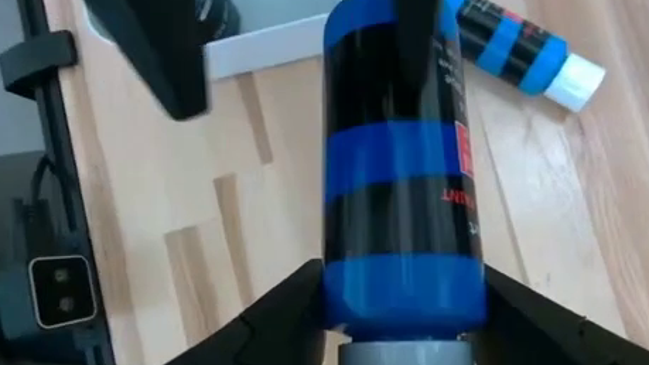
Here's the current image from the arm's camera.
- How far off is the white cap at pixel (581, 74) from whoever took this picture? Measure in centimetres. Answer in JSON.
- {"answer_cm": 24.5}
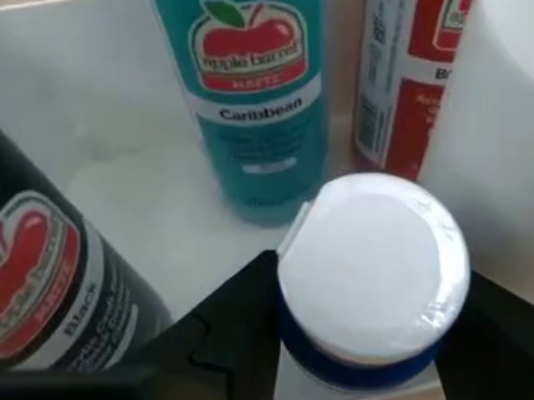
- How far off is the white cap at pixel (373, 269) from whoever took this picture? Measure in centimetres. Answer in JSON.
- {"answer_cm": 7.0}
